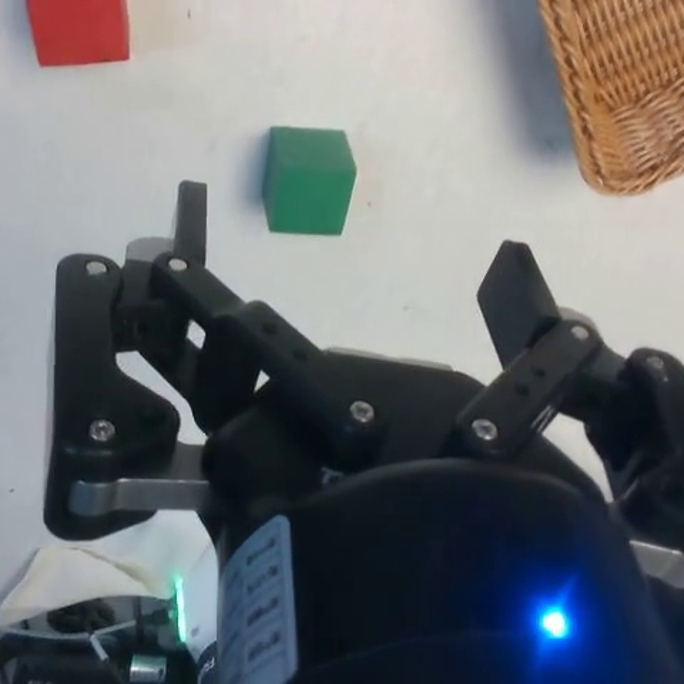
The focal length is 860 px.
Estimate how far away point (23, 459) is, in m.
0.760
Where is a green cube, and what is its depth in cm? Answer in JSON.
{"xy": [308, 180], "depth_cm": 53.8}
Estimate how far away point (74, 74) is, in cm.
53.3
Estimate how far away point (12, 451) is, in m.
0.752
